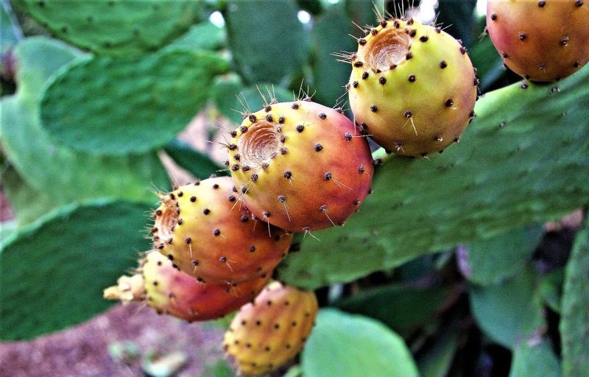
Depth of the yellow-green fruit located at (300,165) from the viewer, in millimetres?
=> 333
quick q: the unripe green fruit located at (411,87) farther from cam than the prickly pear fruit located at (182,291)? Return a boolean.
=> False
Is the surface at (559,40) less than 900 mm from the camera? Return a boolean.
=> True
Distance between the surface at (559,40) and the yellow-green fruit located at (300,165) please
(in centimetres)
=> 14.2
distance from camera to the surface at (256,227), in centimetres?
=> 36.8
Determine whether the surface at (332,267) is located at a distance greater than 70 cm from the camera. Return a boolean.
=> False
